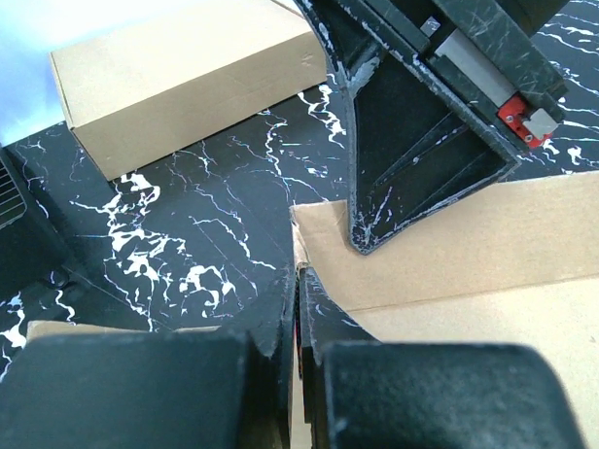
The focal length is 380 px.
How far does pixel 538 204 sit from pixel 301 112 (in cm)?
26.3

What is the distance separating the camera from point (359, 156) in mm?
151

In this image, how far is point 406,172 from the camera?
0.15 m

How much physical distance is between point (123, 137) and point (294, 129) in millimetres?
162

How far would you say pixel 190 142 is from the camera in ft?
1.28

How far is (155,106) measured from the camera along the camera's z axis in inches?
13.82

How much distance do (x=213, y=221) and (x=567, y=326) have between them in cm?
25.4

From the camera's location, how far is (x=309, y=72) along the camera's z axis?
41.3 centimetres

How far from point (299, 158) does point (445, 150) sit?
0.22m

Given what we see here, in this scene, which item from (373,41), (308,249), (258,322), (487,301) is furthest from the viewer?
(487,301)

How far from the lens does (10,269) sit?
26.2 cm

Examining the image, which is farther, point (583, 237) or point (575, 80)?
point (575, 80)

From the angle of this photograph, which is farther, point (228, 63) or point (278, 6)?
point (278, 6)

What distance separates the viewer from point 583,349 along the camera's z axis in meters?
0.19

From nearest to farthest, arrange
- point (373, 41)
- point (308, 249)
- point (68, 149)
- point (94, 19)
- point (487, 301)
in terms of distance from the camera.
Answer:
point (373, 41) → point (308, 249) → point (487, 301) → point (68, 149) → point (94, 19)

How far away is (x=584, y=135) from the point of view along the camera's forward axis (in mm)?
319

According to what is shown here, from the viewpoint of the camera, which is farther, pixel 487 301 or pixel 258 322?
pixel 487 301

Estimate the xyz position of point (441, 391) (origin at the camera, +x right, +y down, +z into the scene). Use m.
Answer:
(0.013, 0.015, 0.033)

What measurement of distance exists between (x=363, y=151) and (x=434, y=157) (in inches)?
1.08

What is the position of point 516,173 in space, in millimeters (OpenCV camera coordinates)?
(177, -41, 303)

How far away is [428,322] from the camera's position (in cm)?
20.4

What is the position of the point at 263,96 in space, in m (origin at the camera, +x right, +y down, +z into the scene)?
(-0.038, -0.135, 0.402)

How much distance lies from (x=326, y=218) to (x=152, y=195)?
0.22 meters
